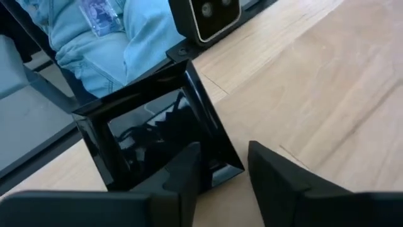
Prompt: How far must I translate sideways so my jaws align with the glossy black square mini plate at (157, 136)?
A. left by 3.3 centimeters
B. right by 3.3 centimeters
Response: A. left by 3.3 centimeters

